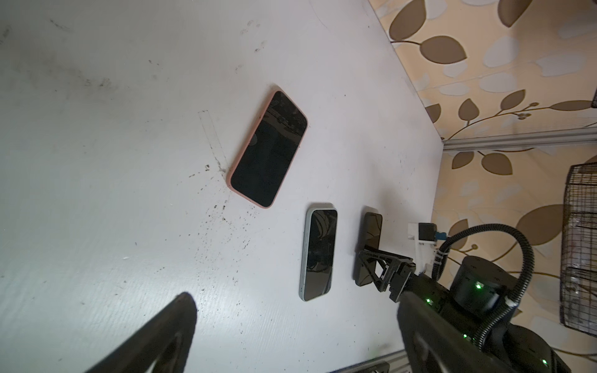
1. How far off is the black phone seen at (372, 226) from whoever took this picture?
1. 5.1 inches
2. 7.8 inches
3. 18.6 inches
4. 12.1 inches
3. 18.6 inches
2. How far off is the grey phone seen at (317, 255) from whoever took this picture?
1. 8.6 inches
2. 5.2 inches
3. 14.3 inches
3. 14.3 inches
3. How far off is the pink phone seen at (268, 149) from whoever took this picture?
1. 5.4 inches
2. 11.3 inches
2. 11.3 inches
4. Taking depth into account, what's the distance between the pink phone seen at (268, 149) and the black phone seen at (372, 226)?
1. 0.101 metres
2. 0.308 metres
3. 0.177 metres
2. 0.308 metres
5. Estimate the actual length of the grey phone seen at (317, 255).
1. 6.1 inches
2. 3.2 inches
1. 6.1 inches
